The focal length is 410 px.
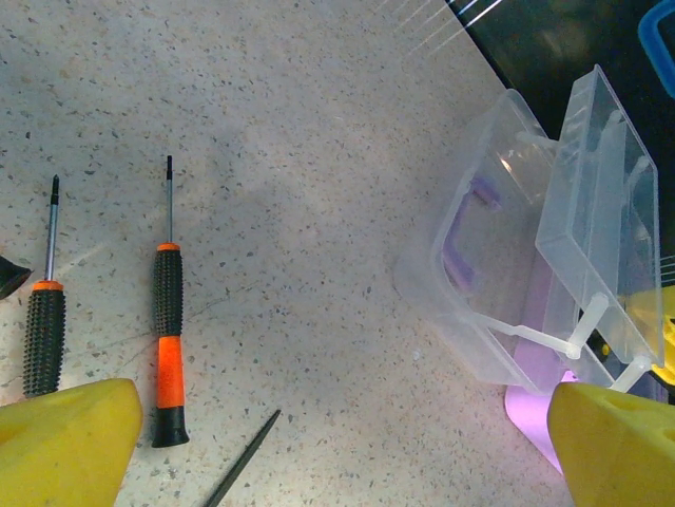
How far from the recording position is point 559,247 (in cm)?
23.0

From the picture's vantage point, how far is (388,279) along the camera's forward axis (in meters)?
0.312

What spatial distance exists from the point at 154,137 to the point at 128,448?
18.0 centimetres

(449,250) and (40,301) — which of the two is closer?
(40,301)

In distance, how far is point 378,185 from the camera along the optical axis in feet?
1.091

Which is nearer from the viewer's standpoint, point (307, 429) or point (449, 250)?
point (307, 429)

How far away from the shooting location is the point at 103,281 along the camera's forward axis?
19.1cm

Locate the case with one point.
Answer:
(596, 222)

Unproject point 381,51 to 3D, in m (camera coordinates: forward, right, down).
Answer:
(0.386, 0.041, -0.190)

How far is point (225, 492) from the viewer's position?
7.74 inches

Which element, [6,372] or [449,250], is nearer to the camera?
[6,372]

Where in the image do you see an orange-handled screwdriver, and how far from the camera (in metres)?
(170, 350), 0.192 metres

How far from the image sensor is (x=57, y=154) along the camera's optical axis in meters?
0.192

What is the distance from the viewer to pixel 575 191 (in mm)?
247

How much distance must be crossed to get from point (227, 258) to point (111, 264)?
0.060m

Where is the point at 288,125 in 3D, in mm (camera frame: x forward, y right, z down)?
(288, -34, -90)

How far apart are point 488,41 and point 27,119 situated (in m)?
0.534

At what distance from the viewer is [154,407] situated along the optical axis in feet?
0.624

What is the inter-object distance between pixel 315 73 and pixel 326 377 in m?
0.228
